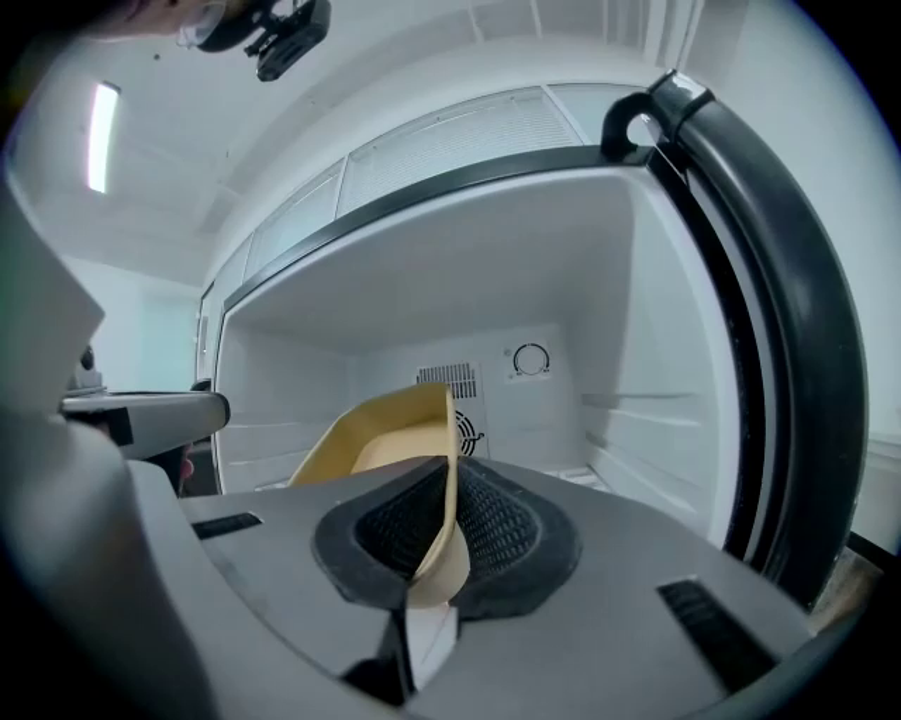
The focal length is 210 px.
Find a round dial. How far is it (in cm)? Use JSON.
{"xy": [531, 362], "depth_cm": 26.3}
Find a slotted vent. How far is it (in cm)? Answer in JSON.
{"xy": [448, 376], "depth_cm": 29.8}
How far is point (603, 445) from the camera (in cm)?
15.6
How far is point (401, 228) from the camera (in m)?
0.10
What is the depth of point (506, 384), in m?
0.27
